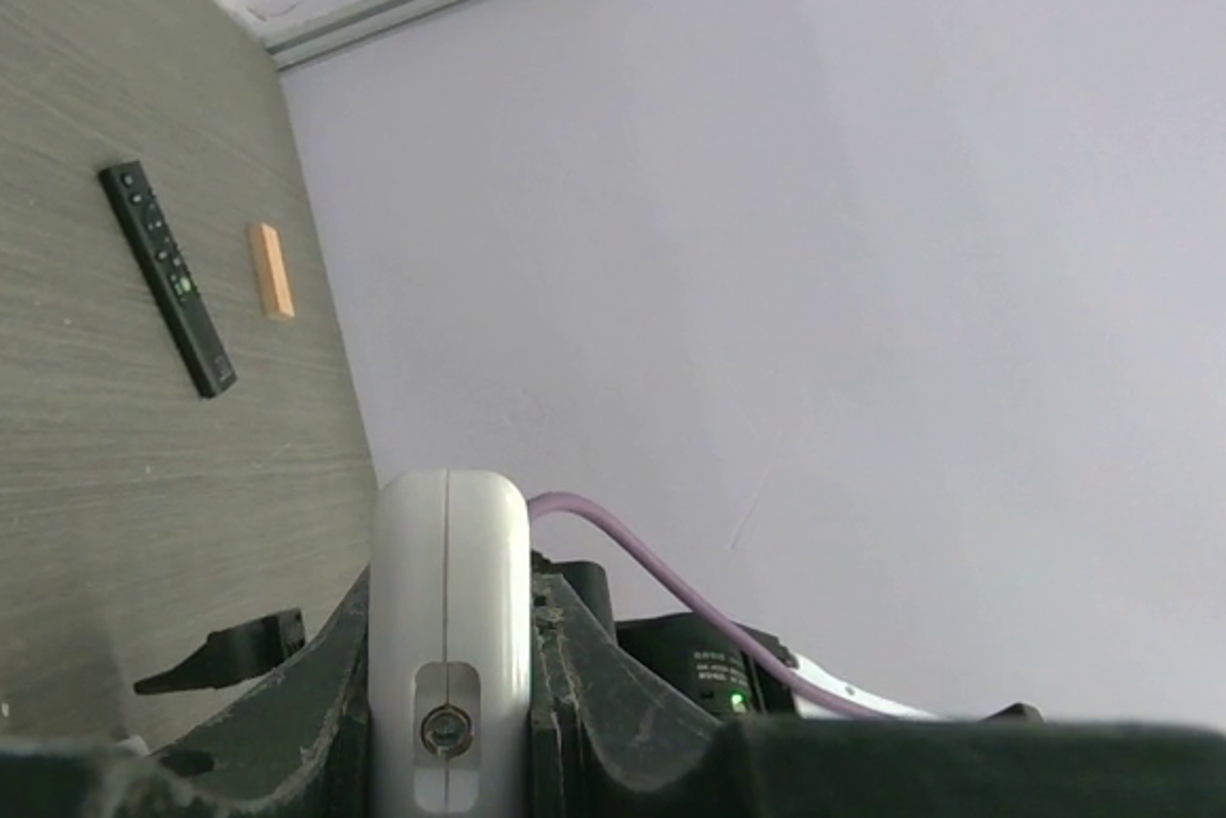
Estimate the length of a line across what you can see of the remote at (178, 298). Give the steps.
True size ~ 15.0 cm
Edges: (116, 166), (222, 393)
Size in the image = sqrt((222 - 116)**2 + (393 - 166)**2) = 251 px
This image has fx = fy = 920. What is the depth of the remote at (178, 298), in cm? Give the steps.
Depth = focal length * true size / size in the image = 920 * 15.0 / 251 = 55.0 cm
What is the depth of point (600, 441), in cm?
87.1
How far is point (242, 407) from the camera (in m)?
0.648
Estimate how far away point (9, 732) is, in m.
0.373
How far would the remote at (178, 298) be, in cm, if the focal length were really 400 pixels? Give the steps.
Depth = focal length * true size / size in the image = 400 * 15.0 / 251 = 23.9 cm
